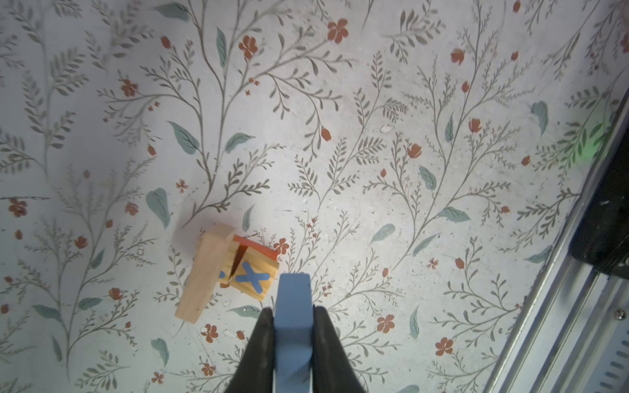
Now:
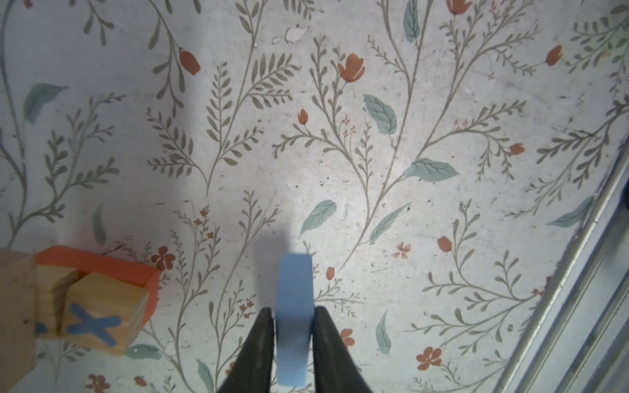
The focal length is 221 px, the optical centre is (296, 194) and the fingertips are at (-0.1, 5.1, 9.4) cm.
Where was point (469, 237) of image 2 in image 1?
[475, 261]
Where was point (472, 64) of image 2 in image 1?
[481, 158]
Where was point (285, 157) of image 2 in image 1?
[369, 194]
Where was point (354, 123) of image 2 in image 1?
[412, 180]
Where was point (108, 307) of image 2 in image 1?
[265, 266]
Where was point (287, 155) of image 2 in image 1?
[370, 193]
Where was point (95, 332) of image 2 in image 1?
[251, 282]
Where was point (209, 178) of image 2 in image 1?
[322, 200]
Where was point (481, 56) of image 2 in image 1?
[485, 155]
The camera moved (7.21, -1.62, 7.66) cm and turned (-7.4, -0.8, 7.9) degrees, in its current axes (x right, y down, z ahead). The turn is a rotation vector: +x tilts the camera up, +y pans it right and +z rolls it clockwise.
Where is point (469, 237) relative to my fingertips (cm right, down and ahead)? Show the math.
Match in image 1: (475, 261)
Lens distortion: small, but non-square pixels can throw off triangulation
Estimated depth ≈ 13.2 cm
Right of the camera ≈ 10.4 cm
Down from the camera ≈ 2.4 cm
Offset = (right, down, depth) − fingertips = (10.4, 2.4, 13.2) − (-0.1, 5.1, 9.4) = (10.5, -2.7, 3.8) cm
Is that point where the fingertips would close? no
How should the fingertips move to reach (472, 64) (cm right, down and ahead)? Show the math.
Match in image 1: (481, 158)
Lens distortion: small, but non-square pixels can throw off triangulation
Estimated depth ≈ 11.1 cm
Right of the camera ≈ 8.9 cm
Down from the camera ≈ -6.2 cm
Offset = (right, down, depth) − fingertips = (8.9, -6.2, 11.1) − (-0.1, 5.1, 9.4) = (9.0, -11.3, 1.7) cm
Is that point where the fingertips would close? no
